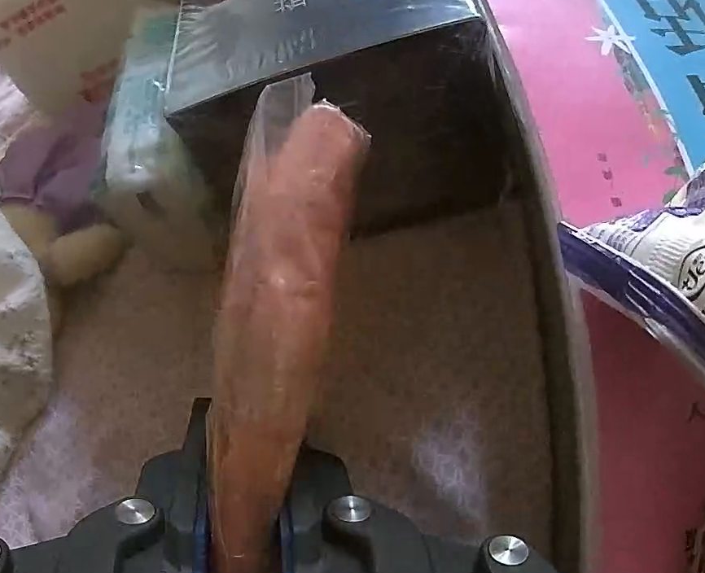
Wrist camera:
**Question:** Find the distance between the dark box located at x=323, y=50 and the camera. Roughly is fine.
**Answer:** ~10 cm.

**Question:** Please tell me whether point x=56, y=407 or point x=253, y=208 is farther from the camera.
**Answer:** Point x=56, y=407.

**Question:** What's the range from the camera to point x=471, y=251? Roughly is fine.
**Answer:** ~13 cm.

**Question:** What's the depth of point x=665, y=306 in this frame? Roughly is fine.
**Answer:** ~7 cm.

